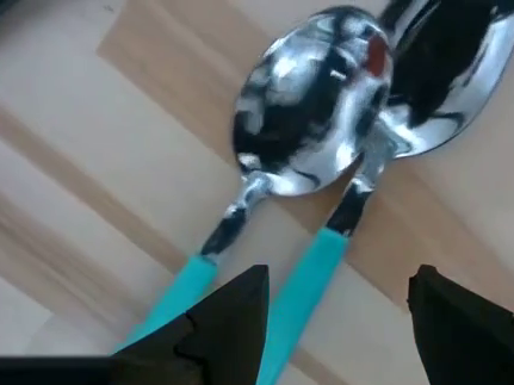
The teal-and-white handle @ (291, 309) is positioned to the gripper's left.
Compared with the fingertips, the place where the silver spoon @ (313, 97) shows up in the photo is higher.
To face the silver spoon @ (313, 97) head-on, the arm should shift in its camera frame up.
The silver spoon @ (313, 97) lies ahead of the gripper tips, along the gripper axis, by 1.4 centimetres.
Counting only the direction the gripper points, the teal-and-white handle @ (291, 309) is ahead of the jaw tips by 1.1 centimetres.
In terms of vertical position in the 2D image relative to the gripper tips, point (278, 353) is further down.
